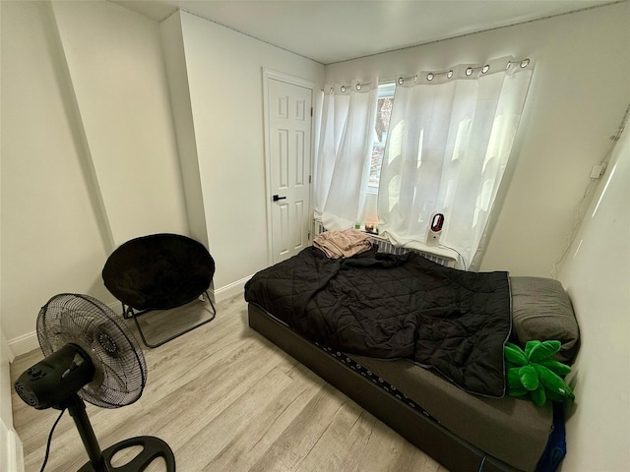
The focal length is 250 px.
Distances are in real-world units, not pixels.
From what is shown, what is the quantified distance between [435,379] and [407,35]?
8.17ft

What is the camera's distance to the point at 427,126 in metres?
2.25

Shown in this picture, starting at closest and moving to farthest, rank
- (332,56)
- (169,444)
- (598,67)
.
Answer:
(169,444) → (598,67) → (332,56)

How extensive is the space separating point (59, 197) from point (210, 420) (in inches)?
71.5

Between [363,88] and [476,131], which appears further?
[363,88]

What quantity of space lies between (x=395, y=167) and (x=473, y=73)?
0.93 meters

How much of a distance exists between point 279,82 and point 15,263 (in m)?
2.46

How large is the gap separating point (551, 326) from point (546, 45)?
1.89 metres

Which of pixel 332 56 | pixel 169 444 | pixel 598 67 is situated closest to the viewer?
pixel 169 444

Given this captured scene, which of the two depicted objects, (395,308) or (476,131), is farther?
(476,131)

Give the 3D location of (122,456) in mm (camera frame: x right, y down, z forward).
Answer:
(-958, 1100, 1222)

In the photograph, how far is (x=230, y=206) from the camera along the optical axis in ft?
7.59

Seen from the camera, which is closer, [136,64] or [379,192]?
[136,64]

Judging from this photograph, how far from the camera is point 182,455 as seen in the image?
124cm

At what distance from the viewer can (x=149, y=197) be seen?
2.07 metres

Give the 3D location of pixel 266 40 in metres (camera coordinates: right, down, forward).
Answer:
(-0.43, -1.72, 2.16)

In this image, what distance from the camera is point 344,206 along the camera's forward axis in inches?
116

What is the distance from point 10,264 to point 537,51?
12.8 feet

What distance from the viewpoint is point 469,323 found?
4.77 feet

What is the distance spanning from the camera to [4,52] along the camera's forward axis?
4.61 ft

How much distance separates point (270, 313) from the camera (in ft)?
6.06

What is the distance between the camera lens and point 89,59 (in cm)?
161

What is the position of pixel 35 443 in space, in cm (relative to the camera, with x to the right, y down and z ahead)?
(-143, 107, 126)
